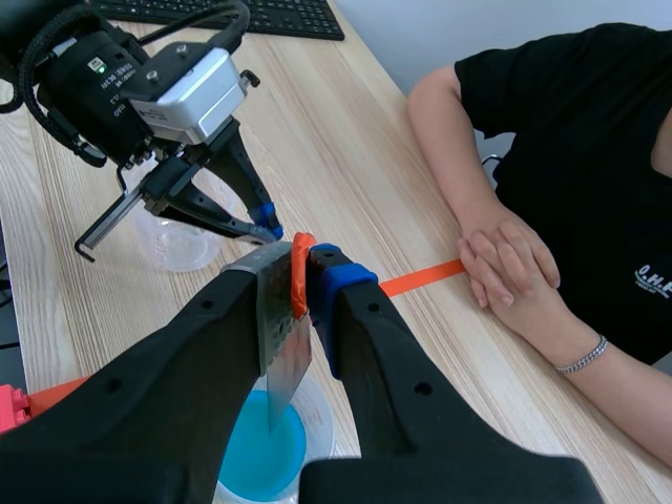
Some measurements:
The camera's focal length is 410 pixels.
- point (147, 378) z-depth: 65 mm.
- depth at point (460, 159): 589 mm.
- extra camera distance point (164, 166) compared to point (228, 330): 156 mm.
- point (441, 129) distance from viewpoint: 614 mm.
